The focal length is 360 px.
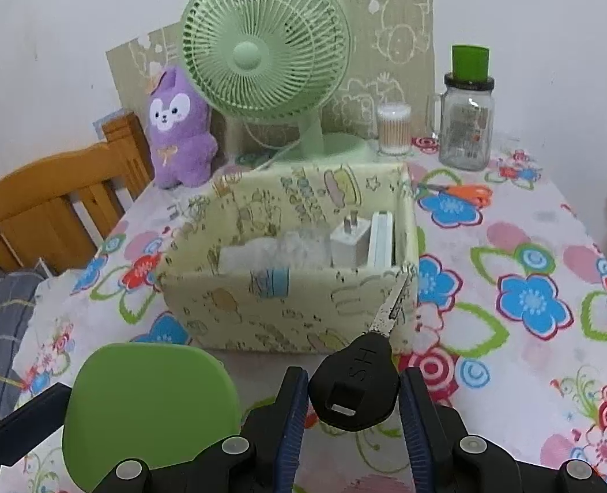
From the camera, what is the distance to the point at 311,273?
0.23 metres

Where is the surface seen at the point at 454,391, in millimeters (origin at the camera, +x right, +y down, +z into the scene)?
(114, 110, 237)

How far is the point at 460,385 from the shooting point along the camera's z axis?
0.785 feet

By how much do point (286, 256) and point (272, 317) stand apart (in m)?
0.10

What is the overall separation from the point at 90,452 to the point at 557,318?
361 millimetres

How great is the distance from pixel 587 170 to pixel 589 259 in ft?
1.40

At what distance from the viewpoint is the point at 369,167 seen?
0.33m

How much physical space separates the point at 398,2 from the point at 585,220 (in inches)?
25.02

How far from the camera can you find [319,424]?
0.24m

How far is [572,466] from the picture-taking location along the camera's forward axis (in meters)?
0.05

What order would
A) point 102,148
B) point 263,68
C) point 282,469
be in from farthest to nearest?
point 102,148, point 263,68, point 282,469

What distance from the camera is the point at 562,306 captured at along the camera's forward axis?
0.27m

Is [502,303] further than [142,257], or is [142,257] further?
[142,257]

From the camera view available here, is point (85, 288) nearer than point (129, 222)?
Yes

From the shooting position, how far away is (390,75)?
547 mm

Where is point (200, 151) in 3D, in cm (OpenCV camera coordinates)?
(-17.6, -16.2, 57.2)

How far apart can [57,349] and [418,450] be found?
17.92 inches

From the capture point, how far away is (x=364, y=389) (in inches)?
4.27

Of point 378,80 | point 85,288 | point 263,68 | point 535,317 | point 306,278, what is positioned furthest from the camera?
point 378,80

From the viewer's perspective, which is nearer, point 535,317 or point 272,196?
point 535,317

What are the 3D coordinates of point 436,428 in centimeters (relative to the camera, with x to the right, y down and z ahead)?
(3.3, 4.6, 7.6)

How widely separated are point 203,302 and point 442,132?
0.41 metres

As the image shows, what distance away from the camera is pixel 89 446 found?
11.3 centimetres
